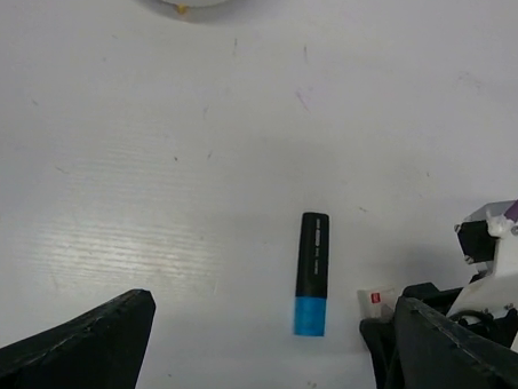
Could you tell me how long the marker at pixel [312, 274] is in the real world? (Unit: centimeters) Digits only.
10.4
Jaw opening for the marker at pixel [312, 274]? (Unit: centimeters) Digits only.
2.5
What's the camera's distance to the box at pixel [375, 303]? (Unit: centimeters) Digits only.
39.9
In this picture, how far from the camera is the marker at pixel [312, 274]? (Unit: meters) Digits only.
0.377
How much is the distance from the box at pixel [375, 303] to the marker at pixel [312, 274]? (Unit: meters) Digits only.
0.067
